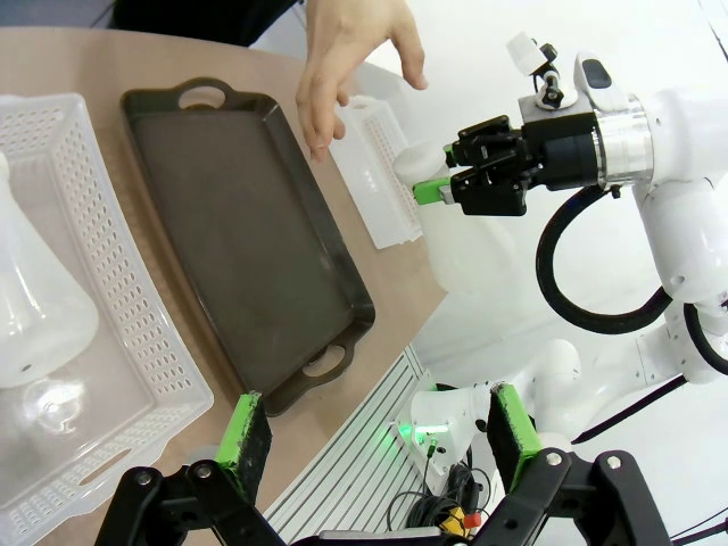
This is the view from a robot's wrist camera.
depth from camera for point (493, 64)
Measure in centimeters. Just the number.
137.1

Tell me how far into the scene point (370, 279) sits, measured from the camera. Measure in centimeters. Just the number.
71.0

Figure out whether point (369, 516) or point (69, 471) is nearer the camera.
point (69, 471)

